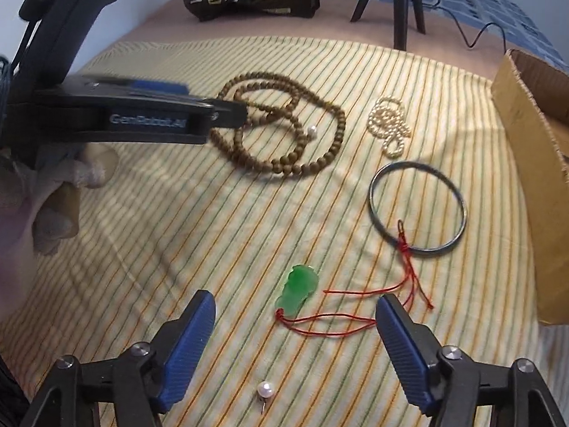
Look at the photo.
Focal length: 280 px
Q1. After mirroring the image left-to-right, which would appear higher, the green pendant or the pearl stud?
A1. The green pendant.

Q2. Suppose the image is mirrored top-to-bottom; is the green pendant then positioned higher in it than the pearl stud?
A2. No.

